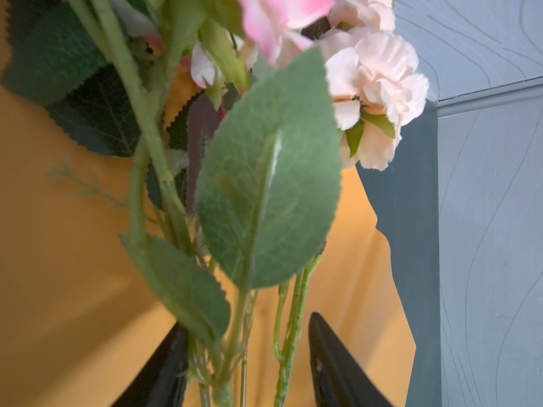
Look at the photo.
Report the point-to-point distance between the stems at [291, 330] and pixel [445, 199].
Straight line: 55.0 cm.

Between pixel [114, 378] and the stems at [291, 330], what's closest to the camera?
Should be pixel [114, 378].

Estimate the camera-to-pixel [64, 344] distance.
7.8 cm from the camera.

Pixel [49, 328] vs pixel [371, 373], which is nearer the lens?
Pixel [49, 328] sits closer.

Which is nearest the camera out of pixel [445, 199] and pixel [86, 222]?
Going with pixel [86, 222].

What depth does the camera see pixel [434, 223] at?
About 52.5 cm.

